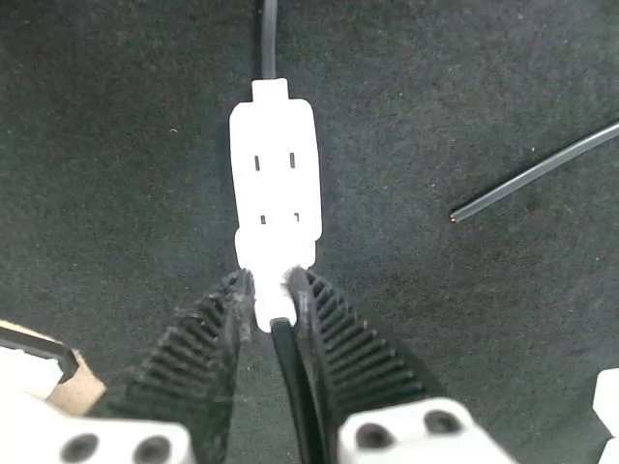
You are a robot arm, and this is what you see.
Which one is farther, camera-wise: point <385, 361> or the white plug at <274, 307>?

the white plug at <274, 307>

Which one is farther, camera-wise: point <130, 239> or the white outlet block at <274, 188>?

point <130, 239>

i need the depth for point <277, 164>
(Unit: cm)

~14.4cm

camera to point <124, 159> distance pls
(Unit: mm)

~165mm

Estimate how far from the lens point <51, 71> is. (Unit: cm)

~15.2cm

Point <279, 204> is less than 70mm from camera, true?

no

